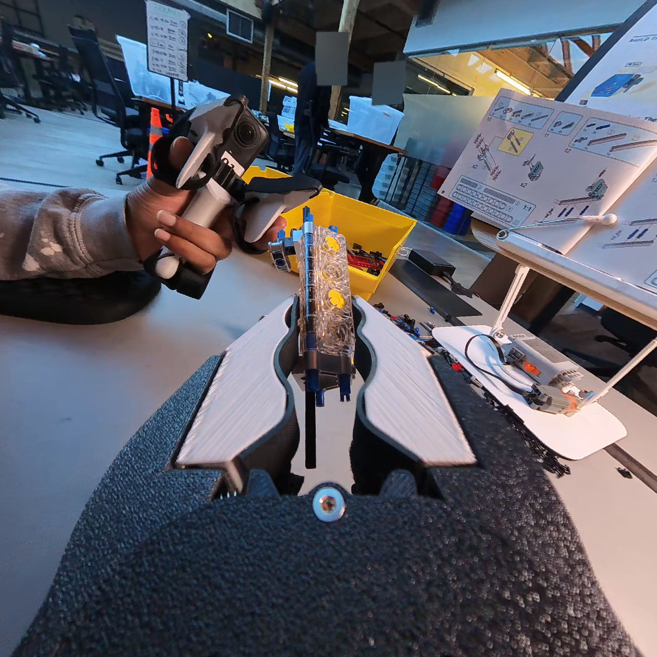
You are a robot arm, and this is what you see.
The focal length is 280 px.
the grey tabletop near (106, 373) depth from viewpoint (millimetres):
237
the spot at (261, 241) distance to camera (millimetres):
255
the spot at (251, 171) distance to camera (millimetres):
605
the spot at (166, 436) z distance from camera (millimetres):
68
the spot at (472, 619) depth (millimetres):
39
